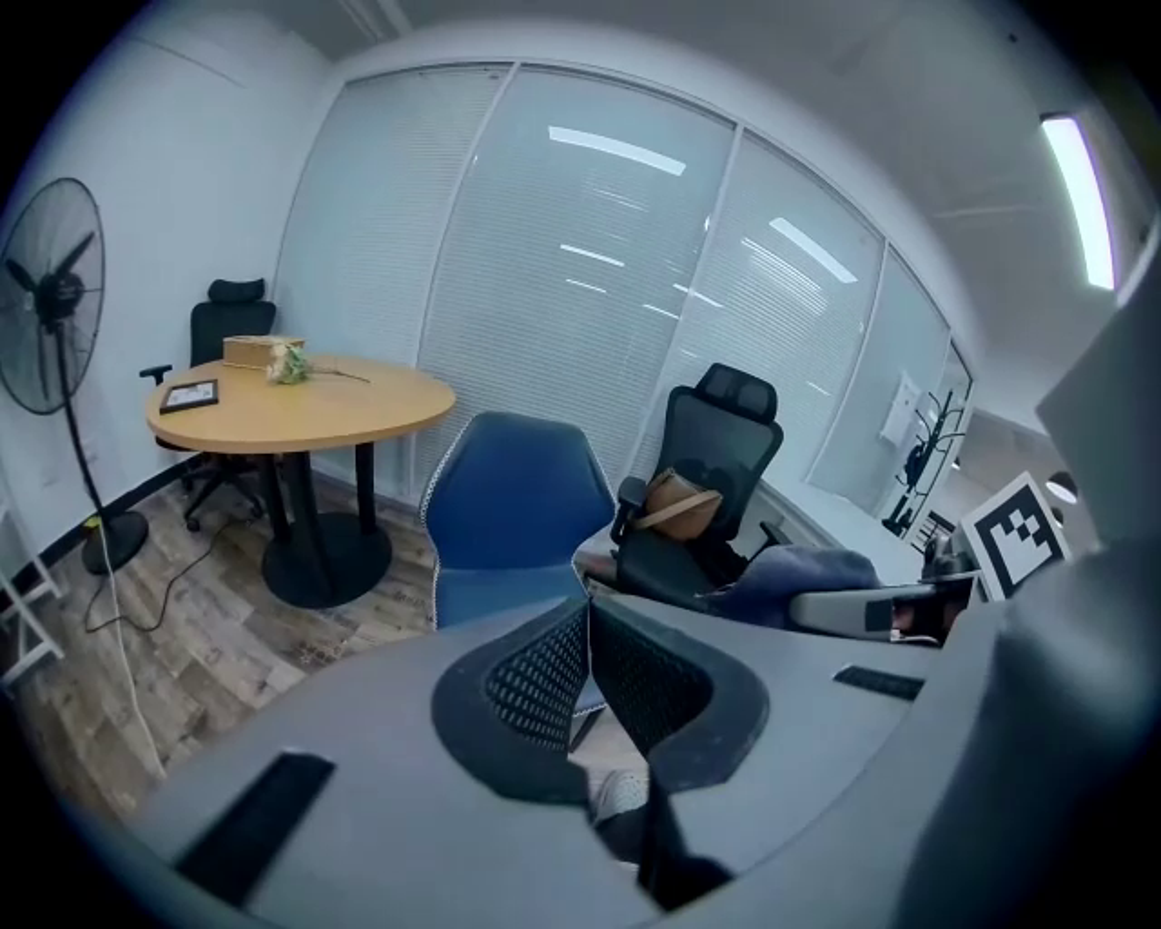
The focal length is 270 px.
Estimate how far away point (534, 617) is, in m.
0.086
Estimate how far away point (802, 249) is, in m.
0.888
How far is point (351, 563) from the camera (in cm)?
86.7
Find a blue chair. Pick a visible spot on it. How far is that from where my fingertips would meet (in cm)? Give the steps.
Where the fingertips would meet: at (600, 589), depth: about 11.0 cm
Blue chair: at (517, 514), depth: about 60.9 cm
Forward = object depth - fingertip depth = 60.9 - 11.0 = 49.9 cm
Right of the fingertips: about -15.4 cm
Down from the fingertips: about 6.3 cm
Distance = sqrt(forward^2 + right^2 + down^2) = sqrt(49.9^2 + (-15.4)^2 + 6.3^2) = 52.6 cm
